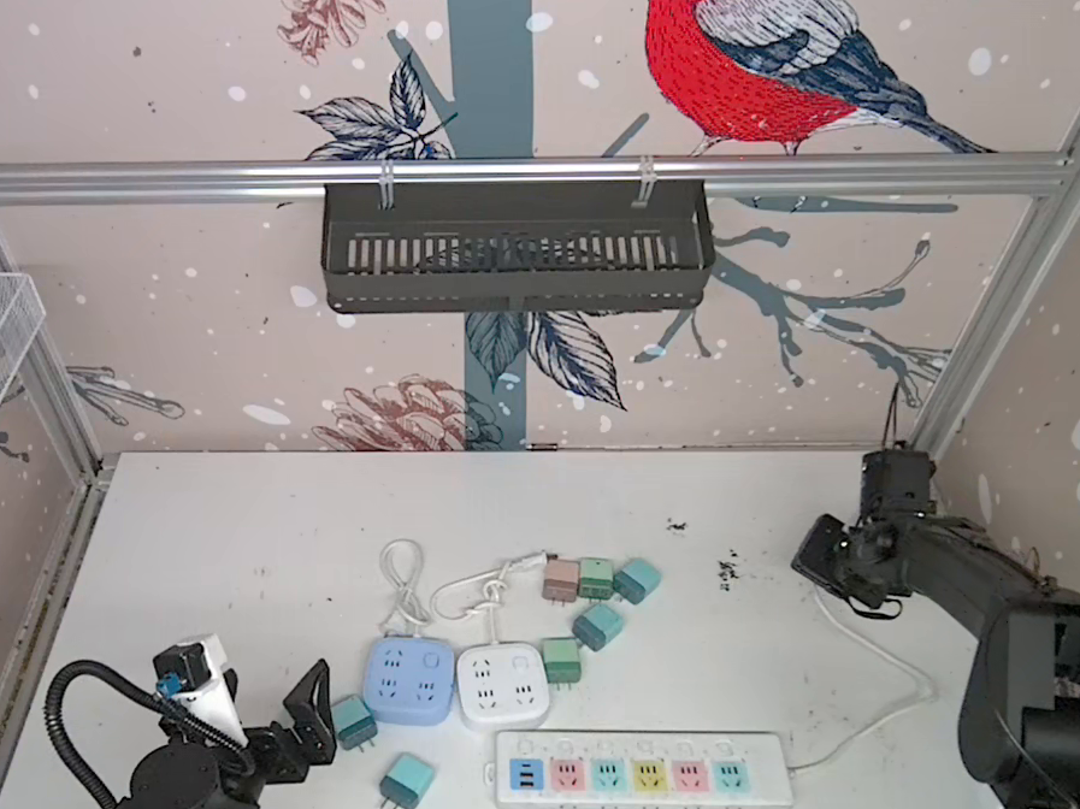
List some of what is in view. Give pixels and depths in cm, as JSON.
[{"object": "blue square power socket", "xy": [409, 680], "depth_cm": 97.0}, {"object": "brown plug adapter", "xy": [561, 577], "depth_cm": 107.3}, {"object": "black wire basket", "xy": [384, 248], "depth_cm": 95.4}]
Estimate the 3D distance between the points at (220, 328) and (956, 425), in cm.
99.6
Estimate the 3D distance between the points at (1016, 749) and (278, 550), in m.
0.829
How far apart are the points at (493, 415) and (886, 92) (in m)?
0.594
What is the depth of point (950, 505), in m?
1.225
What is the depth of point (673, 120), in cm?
93.0
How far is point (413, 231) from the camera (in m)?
0.962
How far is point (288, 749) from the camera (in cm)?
69.3
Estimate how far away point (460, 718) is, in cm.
96.4
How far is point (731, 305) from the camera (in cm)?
109.6
